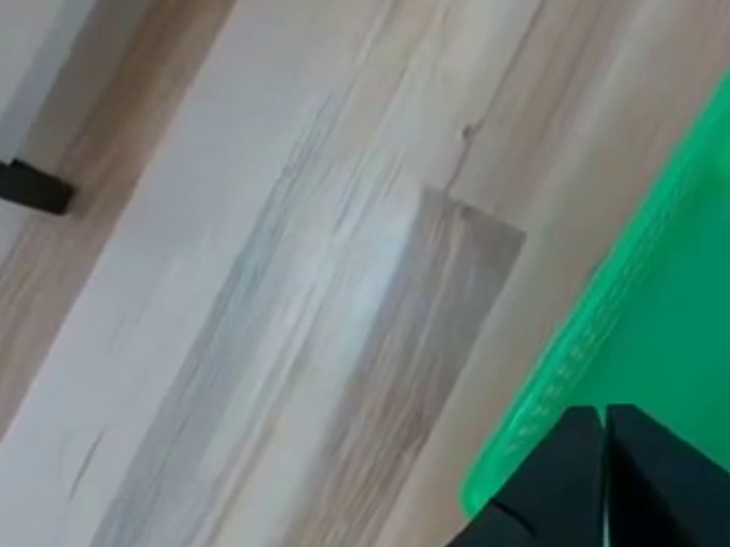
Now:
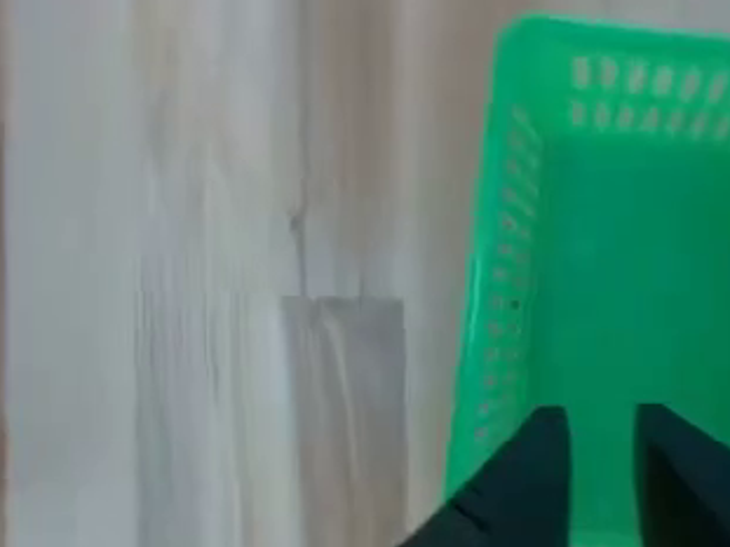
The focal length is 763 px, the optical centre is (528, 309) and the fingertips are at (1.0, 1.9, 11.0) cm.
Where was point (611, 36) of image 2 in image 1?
out of view
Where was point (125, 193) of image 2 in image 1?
[342, 39]
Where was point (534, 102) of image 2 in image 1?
[723, 131]
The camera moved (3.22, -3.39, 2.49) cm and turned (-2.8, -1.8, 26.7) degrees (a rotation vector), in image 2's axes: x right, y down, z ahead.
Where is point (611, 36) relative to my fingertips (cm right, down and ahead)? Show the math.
In image 1: out of view, so can't triangulate
Depth by eye ≈ 18.4 cm
Right of the camera = (x − centre x) × depth / focal length = (611 − 528) × 18.4 / 763 = 2.0 cm
Down from the camera = (y − centre y) × depth / focal length = (36 − 309) × 18.4 / 763 = -6.6 cm
Offset = (right, down, depth) − fingertips = (2.0, -6.6, 18.4) − (1.0, 1.9, 11.0) = (1.0, -8.5, 7.4) cm
Between the fingers? no
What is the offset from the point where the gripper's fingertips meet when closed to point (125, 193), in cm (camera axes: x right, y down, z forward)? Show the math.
In image 1: (342, 39)
Lens distortion: small
With the camera's turn undone = (342, 39) rotated by (2.8, 1.8, -26.7) degrees = (253, 109)
Disparity in x = 253 − 125 = 128 px
Pixels from centre = 253 − 528 = -275 px
Depth = (focal length × move right − pixels from centre × move ahead) / disparity = (763 × 3.22 − (-275) × 2.49) / 128 = (2456.86 − (-684.75)) / 128 = 3141.61 / 128 = 24.5 cm
Right of the camera ≈ -13.1 cm
Down from the camera ≈ -3.7 cm
Offset = (right, down, depth) − fingertips = (-13.1, -3.7, 24.5) − (1.0, 1.9, 11.0) = (-14.1, -5.6, 13.5) cm
Between the fingers? no
